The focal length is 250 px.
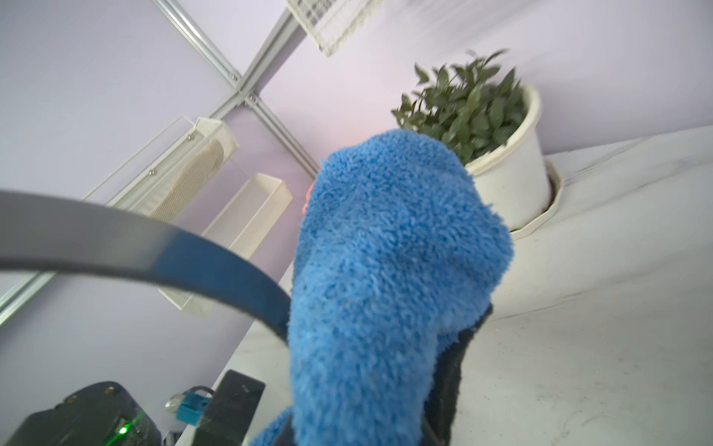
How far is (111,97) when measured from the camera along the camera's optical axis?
531mm

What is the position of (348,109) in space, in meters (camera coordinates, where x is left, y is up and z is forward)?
(0.009, 0.232, 0.572)

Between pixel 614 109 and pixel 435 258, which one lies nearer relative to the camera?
pixel 435 258

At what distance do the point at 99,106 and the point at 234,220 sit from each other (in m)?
0.339

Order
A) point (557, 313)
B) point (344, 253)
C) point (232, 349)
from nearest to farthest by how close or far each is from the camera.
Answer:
point (344, 253) → point (557, 313) → point (232, 349)

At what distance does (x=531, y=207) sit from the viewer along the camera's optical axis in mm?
317

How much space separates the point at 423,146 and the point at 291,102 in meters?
0.656

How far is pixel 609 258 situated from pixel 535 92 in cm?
18.2

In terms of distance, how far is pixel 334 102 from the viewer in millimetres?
581

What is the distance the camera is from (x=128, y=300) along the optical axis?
543 mm

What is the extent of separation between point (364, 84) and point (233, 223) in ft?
1.456

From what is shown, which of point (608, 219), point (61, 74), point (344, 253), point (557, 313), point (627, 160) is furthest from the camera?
point (61, 74)

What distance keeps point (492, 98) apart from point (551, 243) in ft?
0.592

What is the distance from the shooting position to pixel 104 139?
1.720 feet

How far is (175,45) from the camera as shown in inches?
23.72

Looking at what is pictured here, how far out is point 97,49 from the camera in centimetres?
51.8

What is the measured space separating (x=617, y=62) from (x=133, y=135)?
2.764 ft

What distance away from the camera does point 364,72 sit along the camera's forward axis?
1.580 feet

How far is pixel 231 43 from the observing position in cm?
59.9

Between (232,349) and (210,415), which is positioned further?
(232,349)

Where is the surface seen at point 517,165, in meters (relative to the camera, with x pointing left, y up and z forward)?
(-0.184, 0.054, 0.278)

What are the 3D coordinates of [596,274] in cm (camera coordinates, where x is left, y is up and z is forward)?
(-25.7, -5.5, 26.1)
